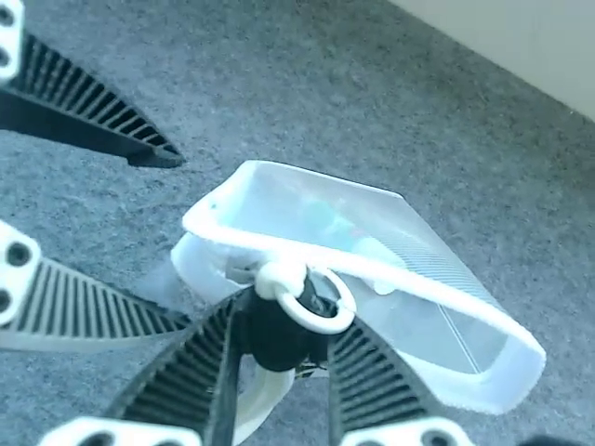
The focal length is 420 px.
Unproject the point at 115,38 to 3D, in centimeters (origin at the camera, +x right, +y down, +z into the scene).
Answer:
(-15.8, -15.2, 34.5)

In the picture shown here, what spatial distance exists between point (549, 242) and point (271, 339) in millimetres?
330

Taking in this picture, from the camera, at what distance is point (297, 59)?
0.377m

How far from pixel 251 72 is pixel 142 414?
330mm

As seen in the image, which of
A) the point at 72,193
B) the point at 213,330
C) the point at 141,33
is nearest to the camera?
the point at 213,330

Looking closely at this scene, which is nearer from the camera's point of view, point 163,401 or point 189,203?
point 163,401

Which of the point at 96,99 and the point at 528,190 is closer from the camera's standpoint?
the point at 96,99

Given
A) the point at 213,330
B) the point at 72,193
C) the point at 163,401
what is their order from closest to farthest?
1. the point at 163,401
2. the point at 213,330
3. the point at 72,193

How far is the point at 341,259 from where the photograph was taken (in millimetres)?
110

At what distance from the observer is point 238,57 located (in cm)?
36.4

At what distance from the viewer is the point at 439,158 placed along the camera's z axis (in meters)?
0.366

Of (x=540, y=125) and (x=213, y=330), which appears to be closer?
(x=213, y=330)

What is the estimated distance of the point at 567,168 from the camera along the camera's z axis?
1.290ft

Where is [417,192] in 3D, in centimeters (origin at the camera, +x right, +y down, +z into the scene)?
(9.0, -2.5, 34.6)

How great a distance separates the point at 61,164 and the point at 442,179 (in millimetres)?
292

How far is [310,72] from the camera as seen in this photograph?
374mm

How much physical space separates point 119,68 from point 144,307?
282 mm

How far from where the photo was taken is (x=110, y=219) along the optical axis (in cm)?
28.3

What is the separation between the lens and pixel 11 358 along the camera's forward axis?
0.242 metres

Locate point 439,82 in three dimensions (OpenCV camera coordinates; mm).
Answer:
(125, -136, 404)

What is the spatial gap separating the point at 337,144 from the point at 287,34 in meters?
0.122

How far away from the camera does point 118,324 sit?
107mm

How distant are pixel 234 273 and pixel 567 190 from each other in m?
0.369
